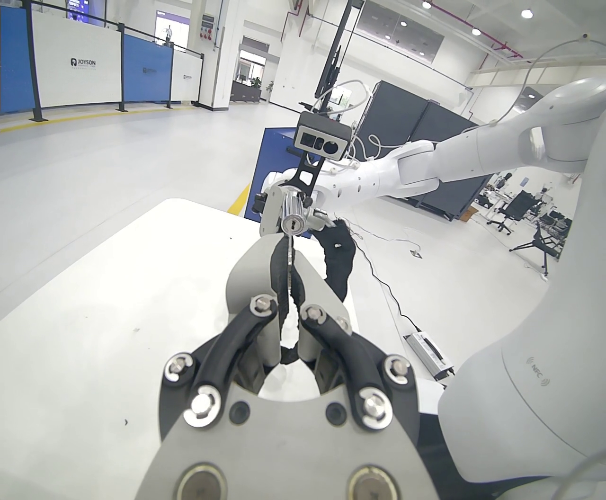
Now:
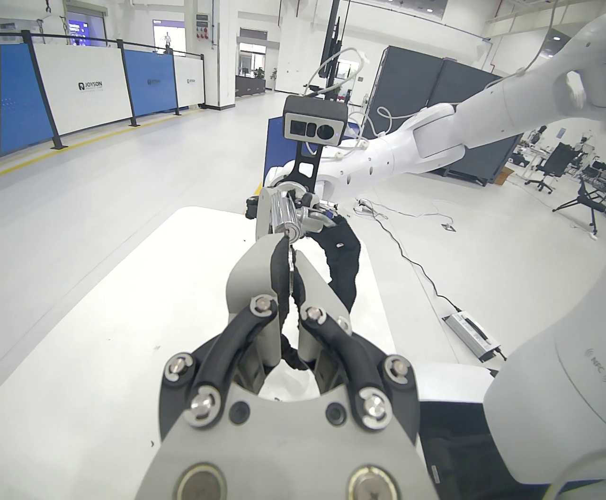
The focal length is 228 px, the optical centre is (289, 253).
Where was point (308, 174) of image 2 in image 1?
[307, 182]
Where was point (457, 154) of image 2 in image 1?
[432, 185]
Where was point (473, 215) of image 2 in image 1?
[439, 246]
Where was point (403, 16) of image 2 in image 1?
[397, 55]
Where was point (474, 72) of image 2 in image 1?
[453, 116]
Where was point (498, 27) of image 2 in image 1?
[481, 78]
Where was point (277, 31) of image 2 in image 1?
[279, 46]
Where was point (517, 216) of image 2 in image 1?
[477, 251]
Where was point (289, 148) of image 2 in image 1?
[285, 158]
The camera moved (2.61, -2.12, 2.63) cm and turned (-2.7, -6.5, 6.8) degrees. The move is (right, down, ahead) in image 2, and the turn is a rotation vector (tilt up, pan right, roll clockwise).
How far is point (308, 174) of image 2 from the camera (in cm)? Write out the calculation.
In image 1: (307, 182)
Lens distortion: small
Corrected for the turn = (307, 182) rotated by (2.7, 6.5, -6.8) degrees = (324, 166)
Shift in x = 324 - 308 = 16 px
Pixels from centre = 324 - 289 = 35 px
Depth = (focal length * move right - pixels from centre * move ahead) / shift = (228 * 2.61 - 35 * 2.63) / 16 = (595.08 - 92.05) / 16 = 503.03 / 16 = 31.4 cm
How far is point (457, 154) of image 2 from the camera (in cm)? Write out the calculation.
In image 1: (432, 185)
Lens distortion: too large to triangulate
Estimated depth: about 40.9 cm
